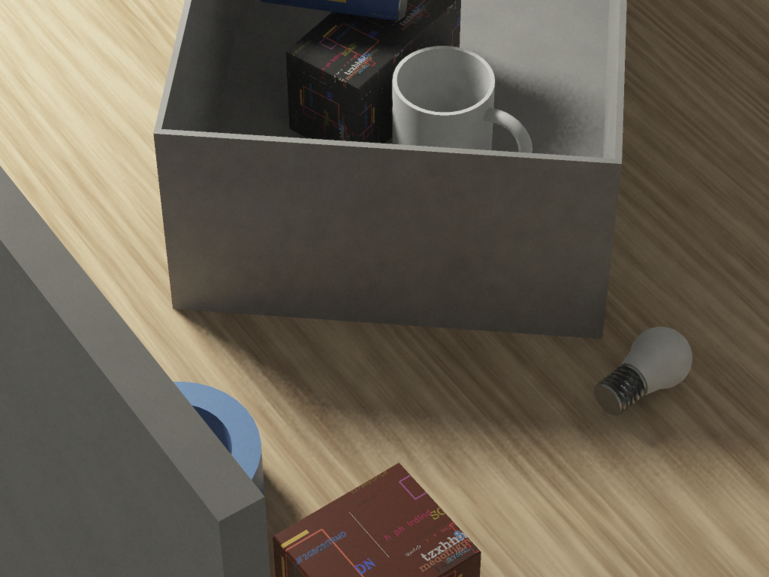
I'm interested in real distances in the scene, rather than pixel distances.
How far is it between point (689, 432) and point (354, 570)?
0.29 meters

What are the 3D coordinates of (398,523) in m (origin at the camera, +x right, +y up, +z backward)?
(0.008, -0.140, -1.312)

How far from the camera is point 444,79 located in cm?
161.4

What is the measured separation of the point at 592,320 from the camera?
4.936ft

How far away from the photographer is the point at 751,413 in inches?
58.01

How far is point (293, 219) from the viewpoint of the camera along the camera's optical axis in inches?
57.40

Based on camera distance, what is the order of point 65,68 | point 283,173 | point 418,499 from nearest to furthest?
point 418,499
point 283,173
point 65,68

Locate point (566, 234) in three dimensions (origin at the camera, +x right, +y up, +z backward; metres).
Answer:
(0.120, 0.035, -1.444)

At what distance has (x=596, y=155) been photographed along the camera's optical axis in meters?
1.63

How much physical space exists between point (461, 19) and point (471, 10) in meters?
0.01

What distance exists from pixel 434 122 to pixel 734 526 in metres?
0.36

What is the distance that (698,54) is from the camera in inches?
67.44

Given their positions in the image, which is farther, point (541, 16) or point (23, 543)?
point (541, 16)

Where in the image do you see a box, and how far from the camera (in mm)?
(360, 69), 1581 mm

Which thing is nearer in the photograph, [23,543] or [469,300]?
[23,543]

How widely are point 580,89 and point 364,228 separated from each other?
0.30 m

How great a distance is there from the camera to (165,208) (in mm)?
1461

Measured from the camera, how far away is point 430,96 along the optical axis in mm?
1625
